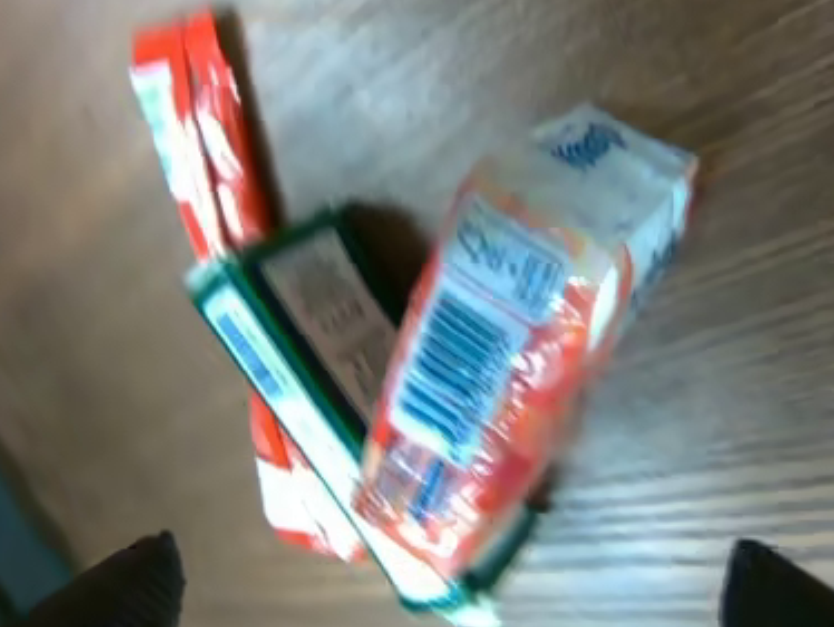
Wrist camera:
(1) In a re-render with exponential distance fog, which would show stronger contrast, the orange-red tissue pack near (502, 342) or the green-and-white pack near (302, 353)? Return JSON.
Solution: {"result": "the orange-red tissue pack"}
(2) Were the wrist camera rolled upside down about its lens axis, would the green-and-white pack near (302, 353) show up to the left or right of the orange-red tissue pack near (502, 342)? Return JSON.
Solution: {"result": "right"}
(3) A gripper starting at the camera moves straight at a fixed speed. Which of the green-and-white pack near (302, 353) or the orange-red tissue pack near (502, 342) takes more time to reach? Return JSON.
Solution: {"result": "the green-and-white pack"}
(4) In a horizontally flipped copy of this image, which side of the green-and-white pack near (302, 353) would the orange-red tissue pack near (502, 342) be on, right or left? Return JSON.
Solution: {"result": "left"}
